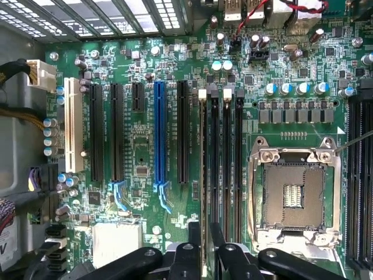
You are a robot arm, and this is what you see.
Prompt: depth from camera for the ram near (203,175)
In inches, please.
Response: I'd say 8.0 in.

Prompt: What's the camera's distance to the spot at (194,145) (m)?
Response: 0.208 m from the camera.

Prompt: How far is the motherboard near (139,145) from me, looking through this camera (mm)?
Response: Estimated at 214 mm.

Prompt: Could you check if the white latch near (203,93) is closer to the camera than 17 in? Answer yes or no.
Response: yes

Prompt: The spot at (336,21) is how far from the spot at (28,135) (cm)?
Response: They're about 28.8 cm apart.

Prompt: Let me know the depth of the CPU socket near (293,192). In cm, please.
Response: Roughly 19.8 cm.

